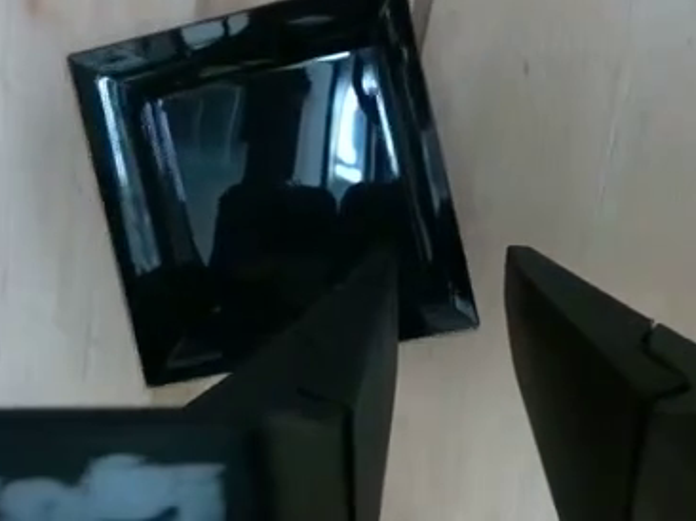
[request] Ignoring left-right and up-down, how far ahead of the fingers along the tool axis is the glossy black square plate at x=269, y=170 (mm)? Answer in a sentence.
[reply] The approach depth from the fingertips to the glossy black square plate at x=269, y=170 is about 19mm.
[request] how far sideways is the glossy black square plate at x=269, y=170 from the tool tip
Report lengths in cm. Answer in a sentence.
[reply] For the fingers to line up with the glossy black square plate at x=269, y=170, the hand should shift 3.7cm to the left.
